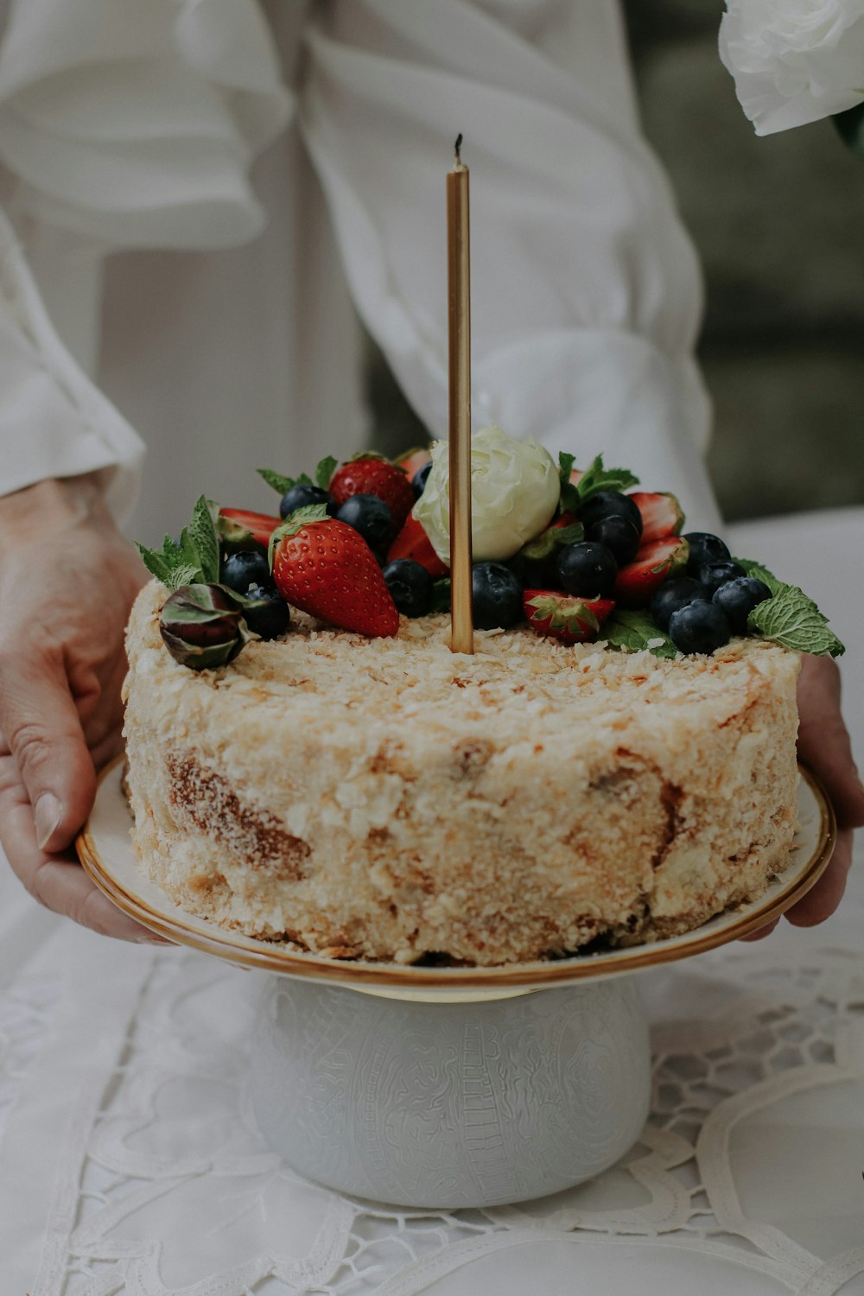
> What is the real-world size of the plate with gold rim at its longest?
A. 0.047 metres B. 0.092 metres C. 0.183 metres
C.
> width of the tall gold candle at 459,407?
0.005 metres.
> What is the real-world size of the strawberry at 332,574 at its longest?
A. 0.090 metres B. 0.011 metres C. 0.022 metres D. 0.044 metres
D.
